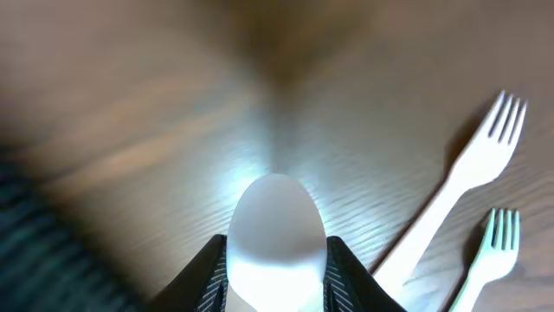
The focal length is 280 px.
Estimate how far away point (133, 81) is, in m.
0.164
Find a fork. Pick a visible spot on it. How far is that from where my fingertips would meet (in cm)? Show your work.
Where the fingertips would meet: pixel (273, 257), depth ≈ 9.5 cm
Fork: pixel (493, 264), depth ≈ 19.2 cm
Forward = object depth − fingertip depth = 19.2 − 9.5 = 9.7 cm
Right of the fingertips ≈ 15.2 cm
Down from the fingertips ≈ 4.1 cm
Distance = √(forward² + right² + down²) = √(9.7² + 15.2² + 4.1²) = 18.5 cm
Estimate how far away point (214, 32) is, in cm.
15.3
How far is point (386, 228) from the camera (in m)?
0.195
